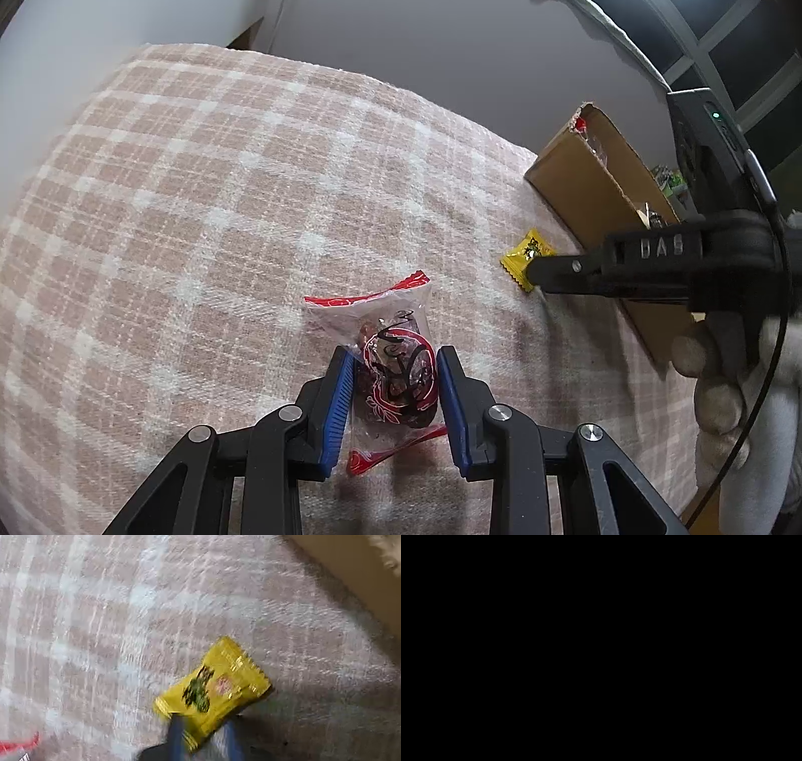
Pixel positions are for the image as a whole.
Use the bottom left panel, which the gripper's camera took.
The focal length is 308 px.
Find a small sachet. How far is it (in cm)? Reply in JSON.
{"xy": [213, 692], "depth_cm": 11.3}
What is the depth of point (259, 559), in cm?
11.5
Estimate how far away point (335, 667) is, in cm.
10.4
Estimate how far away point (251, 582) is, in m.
0.116
